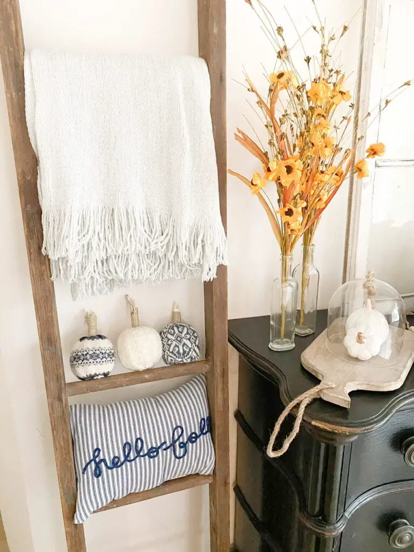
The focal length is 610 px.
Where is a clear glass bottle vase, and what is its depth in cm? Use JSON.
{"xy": [283, 308], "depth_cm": 154.4}
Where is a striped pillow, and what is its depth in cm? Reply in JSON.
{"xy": [139, 444], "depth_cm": 155.6}
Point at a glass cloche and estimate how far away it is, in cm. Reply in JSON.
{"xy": [366, 323], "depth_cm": 143.0}
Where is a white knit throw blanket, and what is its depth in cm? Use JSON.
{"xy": [124, 167], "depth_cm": 136.4}
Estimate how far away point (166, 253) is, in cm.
143.7
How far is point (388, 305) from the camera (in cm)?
152.3
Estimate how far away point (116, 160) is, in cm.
135.8
